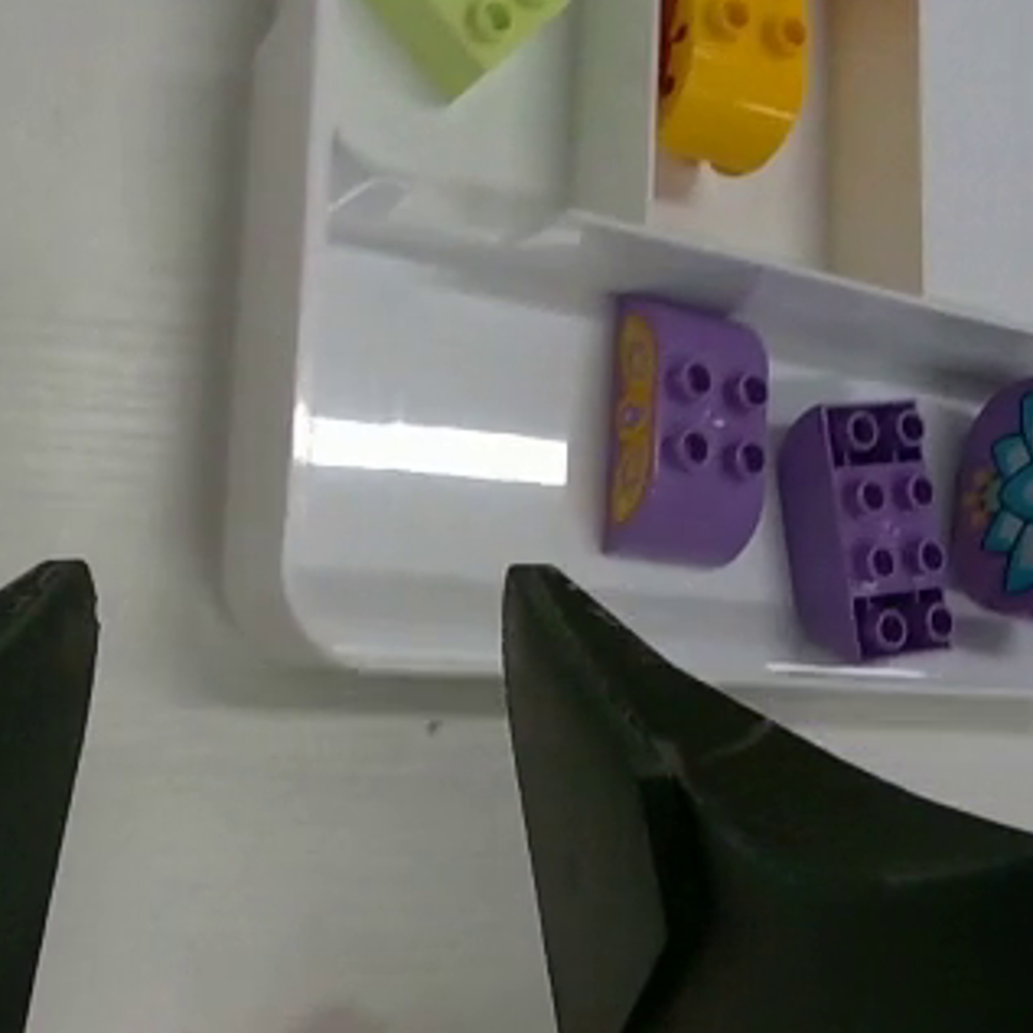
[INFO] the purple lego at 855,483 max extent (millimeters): 60
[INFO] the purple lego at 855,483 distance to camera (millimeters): 305
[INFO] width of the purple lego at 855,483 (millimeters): 39
